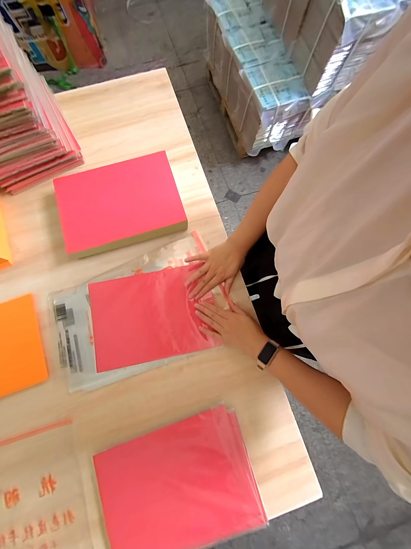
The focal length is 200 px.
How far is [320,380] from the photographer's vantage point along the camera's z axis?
344 millimetres

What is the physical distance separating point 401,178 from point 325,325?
0.16 m

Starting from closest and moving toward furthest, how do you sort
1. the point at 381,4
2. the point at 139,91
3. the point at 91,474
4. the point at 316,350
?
the point at 316,350, the point at 91,474, the point at 139,91, the point at 381,4

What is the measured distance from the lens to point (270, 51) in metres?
1.16

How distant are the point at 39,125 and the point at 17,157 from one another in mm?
105

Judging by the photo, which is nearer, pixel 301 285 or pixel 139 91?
pixel 301 285

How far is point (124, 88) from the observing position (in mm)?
595

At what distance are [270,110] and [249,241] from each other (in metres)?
1.11

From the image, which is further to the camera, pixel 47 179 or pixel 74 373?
pixel 47 179

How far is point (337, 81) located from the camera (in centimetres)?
107.7

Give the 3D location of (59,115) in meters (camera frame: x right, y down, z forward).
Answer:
(-0.409, -0.446, 0.553)

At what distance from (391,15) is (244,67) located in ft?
2.18

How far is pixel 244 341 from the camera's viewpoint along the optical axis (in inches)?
16.85

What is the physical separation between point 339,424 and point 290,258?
268 mm

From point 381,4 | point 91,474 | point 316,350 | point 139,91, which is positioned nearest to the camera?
point 316,350

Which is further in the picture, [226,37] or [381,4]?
[226,37]

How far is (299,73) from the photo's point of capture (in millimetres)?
1125

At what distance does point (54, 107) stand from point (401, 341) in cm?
88.1

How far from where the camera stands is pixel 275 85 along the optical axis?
1.12m

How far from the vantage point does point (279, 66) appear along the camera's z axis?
45.03 inches

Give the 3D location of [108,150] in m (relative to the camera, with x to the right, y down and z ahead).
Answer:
(-0.276, -0.351, 0.559)

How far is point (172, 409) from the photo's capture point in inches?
17.60

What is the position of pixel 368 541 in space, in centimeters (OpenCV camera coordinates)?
(83.5, 136.6, 100.8)
